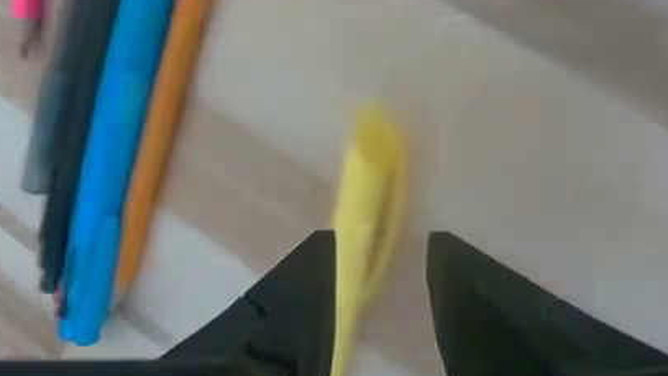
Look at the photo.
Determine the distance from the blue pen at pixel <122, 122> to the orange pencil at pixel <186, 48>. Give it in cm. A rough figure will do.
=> 3 centimeters.
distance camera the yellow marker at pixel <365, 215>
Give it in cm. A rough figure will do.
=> 14 centimeters.
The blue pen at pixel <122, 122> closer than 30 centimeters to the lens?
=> Yes.
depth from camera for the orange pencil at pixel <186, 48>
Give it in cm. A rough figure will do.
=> 14 centimeters.
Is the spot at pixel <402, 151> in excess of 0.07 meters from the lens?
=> Yes.
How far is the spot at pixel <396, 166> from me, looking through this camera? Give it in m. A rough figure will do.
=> 0.14 meters.
